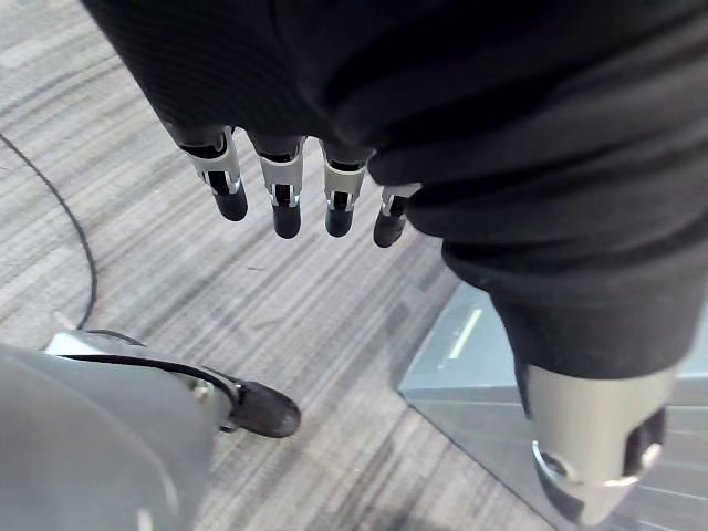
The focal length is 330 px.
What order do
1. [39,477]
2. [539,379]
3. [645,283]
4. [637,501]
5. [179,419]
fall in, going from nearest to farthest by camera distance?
[645,283], [539,379], [39,477], [179,419], [637,501]

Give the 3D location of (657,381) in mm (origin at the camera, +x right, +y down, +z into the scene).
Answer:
(70, 25, 80)

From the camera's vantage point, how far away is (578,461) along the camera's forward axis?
0.101m

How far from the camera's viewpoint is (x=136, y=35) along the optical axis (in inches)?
2.58

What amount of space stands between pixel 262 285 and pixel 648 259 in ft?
1.877

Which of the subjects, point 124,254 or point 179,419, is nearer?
point 179,419

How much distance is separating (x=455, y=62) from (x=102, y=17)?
0.220 feet

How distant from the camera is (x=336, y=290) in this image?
62.3 cm

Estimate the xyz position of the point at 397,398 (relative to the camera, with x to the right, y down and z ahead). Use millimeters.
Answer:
(61, 219, 598)

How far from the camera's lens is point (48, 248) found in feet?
1.663

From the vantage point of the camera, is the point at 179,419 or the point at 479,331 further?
the point at 479,331

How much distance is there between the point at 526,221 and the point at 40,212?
70.5 centimetres

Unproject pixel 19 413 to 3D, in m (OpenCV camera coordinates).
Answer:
(-0.130, 0.052, 0.124)

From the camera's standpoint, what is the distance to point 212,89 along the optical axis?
0.255 ft

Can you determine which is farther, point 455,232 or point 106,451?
point 106,451

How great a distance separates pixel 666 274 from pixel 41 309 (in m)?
0.672

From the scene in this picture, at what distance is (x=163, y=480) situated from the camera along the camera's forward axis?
0.597ft

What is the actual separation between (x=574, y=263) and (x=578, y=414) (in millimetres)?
51

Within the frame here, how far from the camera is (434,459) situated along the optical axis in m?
0.584

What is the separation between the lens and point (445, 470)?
0.585m

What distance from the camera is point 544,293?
71 millimetres

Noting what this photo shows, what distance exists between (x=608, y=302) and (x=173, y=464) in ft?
0.769

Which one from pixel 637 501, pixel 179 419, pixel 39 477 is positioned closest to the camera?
pixel 39 477
